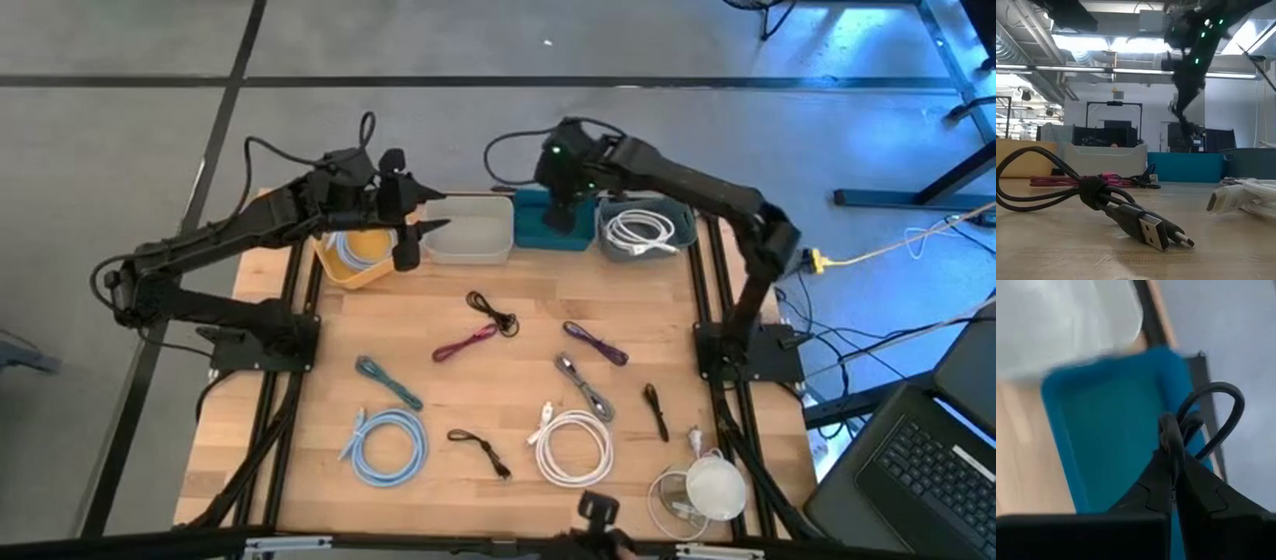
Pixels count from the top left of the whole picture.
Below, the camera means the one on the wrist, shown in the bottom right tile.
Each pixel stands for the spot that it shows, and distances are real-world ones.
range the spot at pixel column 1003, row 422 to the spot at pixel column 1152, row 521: 0.252 meters.
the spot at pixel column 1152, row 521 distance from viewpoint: 0.034 meters.
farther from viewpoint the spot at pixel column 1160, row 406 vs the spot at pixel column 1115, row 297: The spot at pixel column 1160, row 406.
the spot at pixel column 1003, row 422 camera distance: 0.250 meters.
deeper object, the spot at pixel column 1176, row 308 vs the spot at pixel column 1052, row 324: The spot at pixel column 1176, row 308.
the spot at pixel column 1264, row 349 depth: 1.336 meters.
